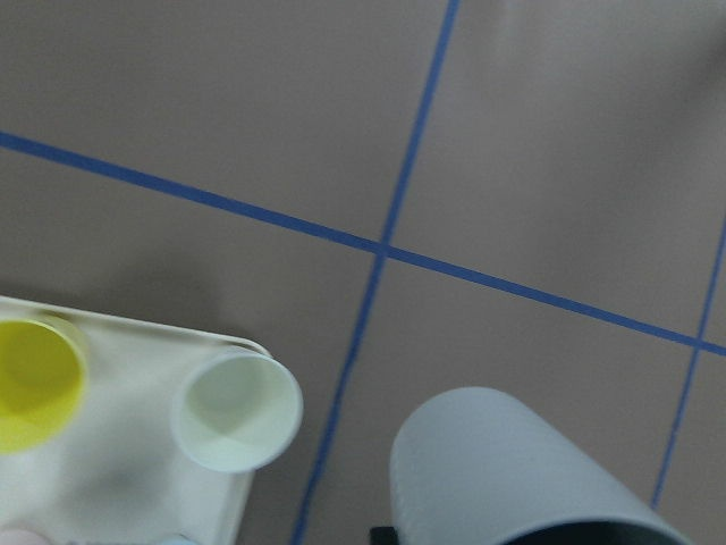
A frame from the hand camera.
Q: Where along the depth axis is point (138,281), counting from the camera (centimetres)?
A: 38.0 cm.
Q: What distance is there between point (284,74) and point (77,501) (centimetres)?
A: 34.8 cm.
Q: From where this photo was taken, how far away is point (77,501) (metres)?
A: 0.372 m.
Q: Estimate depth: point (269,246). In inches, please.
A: 16.2 in.
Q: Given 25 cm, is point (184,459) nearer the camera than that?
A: No.
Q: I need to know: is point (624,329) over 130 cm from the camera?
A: No.
